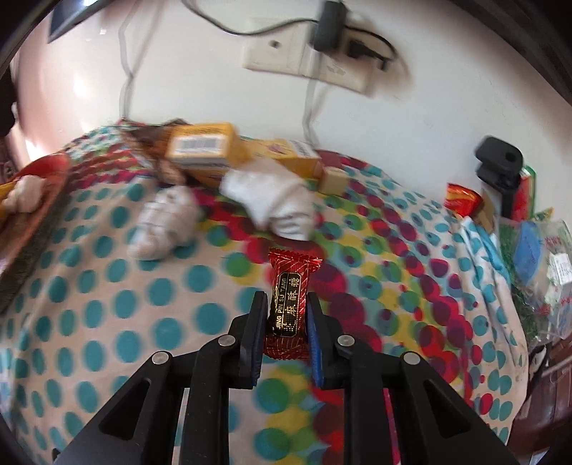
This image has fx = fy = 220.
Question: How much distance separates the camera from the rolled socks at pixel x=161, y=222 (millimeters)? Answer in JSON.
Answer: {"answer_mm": 150}

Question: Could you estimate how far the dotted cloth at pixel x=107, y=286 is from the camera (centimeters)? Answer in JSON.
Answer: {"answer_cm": 14}

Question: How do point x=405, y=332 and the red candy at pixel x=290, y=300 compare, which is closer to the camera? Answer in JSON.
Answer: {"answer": "red candy at pixel x=290, y=300"}

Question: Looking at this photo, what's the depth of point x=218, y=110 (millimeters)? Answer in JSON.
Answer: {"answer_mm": 299}

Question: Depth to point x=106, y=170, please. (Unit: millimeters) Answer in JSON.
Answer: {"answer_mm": 232}

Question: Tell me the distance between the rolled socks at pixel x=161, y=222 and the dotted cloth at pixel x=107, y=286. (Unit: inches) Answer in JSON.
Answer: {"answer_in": 3}

